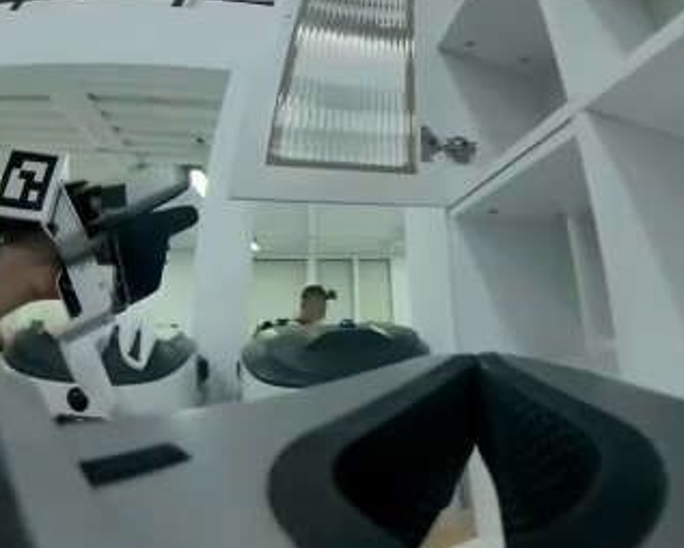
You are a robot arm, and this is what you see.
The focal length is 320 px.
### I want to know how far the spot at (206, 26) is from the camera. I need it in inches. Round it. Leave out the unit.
66

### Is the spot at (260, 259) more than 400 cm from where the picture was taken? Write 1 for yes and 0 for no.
1

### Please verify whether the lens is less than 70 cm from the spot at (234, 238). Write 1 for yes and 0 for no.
0

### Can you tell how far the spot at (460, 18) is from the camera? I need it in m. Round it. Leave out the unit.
0.41

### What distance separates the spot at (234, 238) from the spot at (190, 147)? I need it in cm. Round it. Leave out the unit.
208

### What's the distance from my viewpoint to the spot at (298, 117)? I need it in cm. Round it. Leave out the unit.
46

